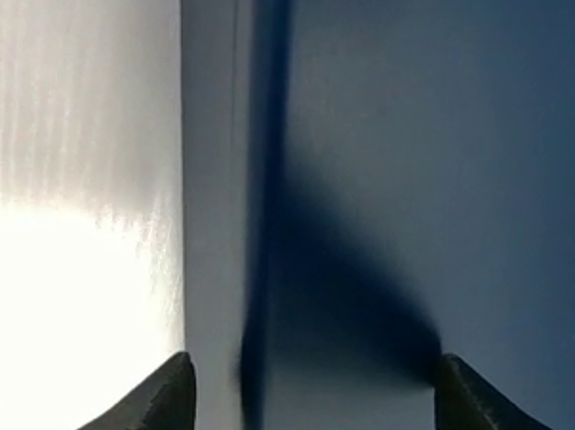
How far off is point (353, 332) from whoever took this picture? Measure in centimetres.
13 cm or so.
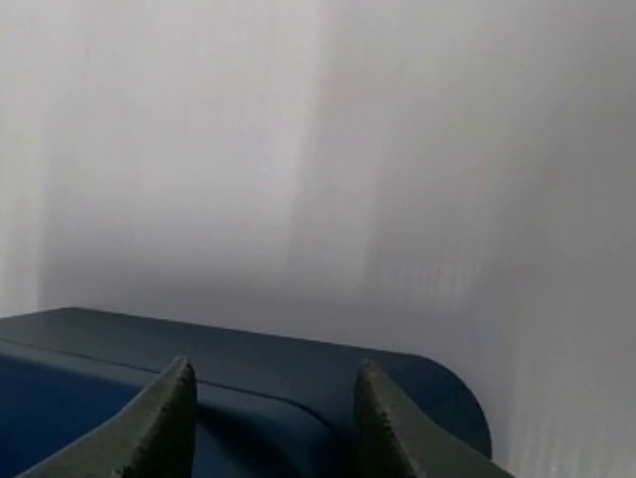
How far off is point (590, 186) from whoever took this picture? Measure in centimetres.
16 cm or so.
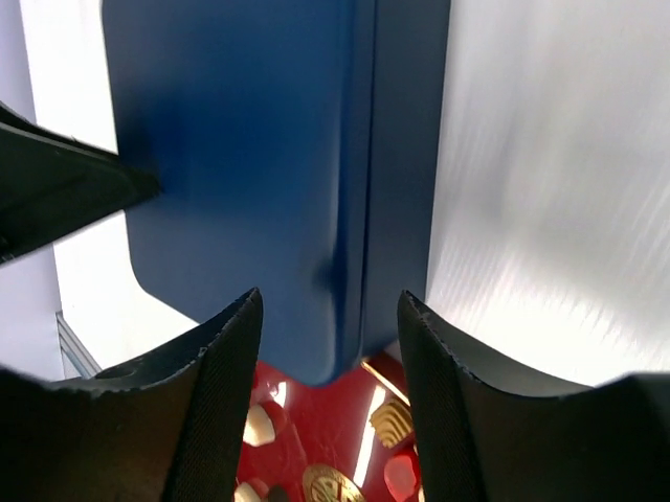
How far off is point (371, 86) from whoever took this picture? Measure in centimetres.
14 cm or so.
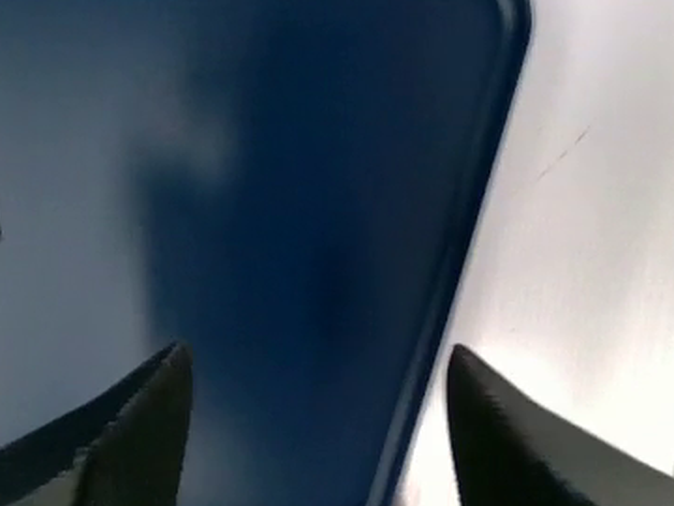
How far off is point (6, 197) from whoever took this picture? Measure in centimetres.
20 cm or so.
